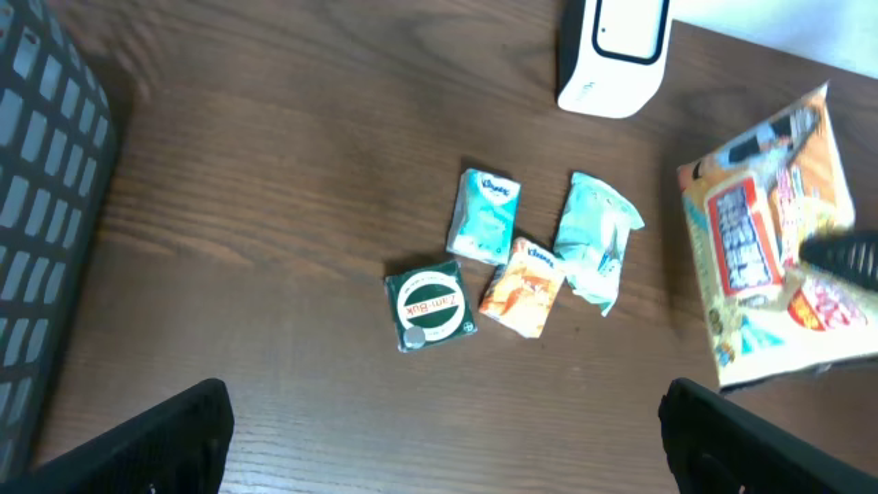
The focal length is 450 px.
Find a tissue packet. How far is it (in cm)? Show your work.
Pixel: (598, 220)
Edges: (559, 231), (623, 255)
Apparent size = √((623 - 559)² + (255 - 231)²) = 68 px
Physical size ≈ 6.0 cm
Depth = focal length · physical size / apparent size = 450 · 6.0 / 68 = 39.7 cm
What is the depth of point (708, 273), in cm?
37.9
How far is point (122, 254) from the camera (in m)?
0.341
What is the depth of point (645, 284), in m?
0.438
